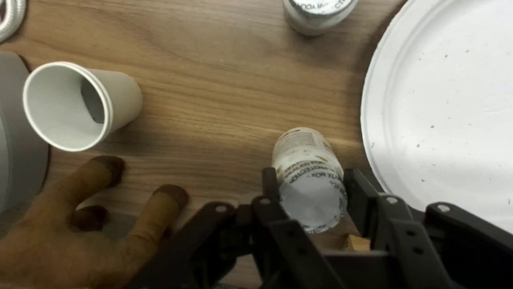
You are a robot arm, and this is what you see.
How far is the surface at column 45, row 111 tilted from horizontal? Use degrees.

73

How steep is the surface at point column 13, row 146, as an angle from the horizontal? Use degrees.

87

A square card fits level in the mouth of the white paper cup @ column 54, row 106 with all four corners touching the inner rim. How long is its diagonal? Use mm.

56

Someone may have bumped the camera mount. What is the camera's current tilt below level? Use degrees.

73

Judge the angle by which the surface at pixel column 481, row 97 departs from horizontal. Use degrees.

0

